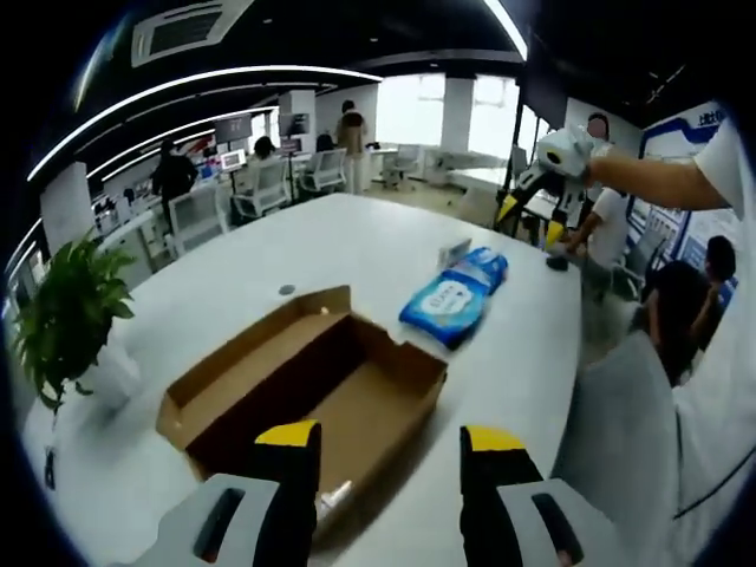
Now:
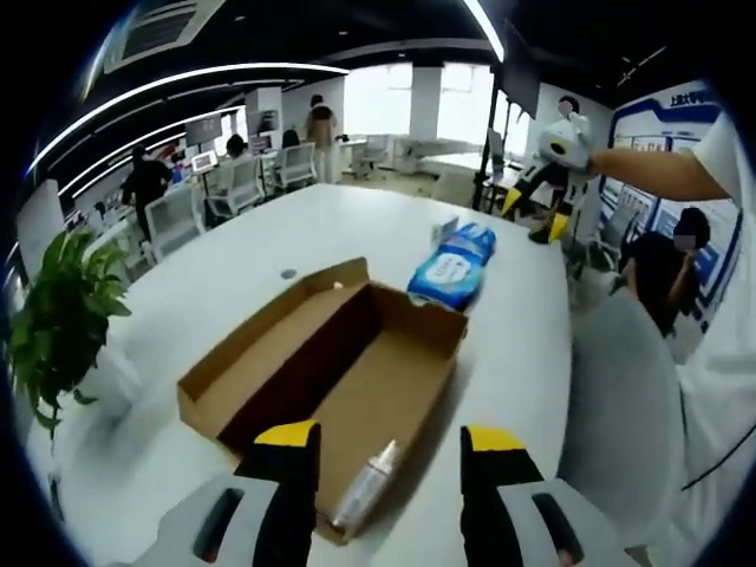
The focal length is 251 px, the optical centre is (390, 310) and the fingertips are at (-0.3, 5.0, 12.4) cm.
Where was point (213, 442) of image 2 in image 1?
[181, 453]
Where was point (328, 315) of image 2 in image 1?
[307, 342]
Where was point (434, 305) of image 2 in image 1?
[412, 345]
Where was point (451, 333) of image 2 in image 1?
[428, 376]
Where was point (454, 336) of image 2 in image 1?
[430, 378]
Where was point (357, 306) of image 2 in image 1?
[337, 335]
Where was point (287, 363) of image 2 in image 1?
[261, 385]
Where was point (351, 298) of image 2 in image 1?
[331, 327]
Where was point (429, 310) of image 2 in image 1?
[407, 349]
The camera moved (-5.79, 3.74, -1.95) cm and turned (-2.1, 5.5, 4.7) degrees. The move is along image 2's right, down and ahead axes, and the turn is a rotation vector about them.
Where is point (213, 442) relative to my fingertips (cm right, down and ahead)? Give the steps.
Match in image 1: (181, 453)
Lens distortion: too large to triangulate
Estimated depth ~ 17.3 cm
Right of the camera ~ -17.2 cm
Down from the camera ~ 12.8 cm
From the fingertips = (right, down, depth) - fingertips = (-17.2, 12.8, 17.3) - (-0.3, 5.0, 12.4) = (-16.9, 7.8, 4.9) cm
Would closing now pinch that exact spot? no
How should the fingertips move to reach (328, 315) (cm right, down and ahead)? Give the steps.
Match in image 1: (307, 342)
Lens distortion: too large to triangulate
Estimated depth ~ 31.1 cm
Right of the camera = (x - centre x) * depth / focal length = (328 - 390) * 31.1 / 251 = -7.7 cm
Down from the camera = (y - centre y) * depth / focal length = (315 - 310) * 31.1 / 251 = 0.6 cm
From the fingertips = (right, down, depth) - fingertips = (-7.7, 0.6, 31.1) - (-0.3, 5.0, 12.4) = (-7.4, -4.4, 18.7) cm
Would closing now pinch that exact spot? no
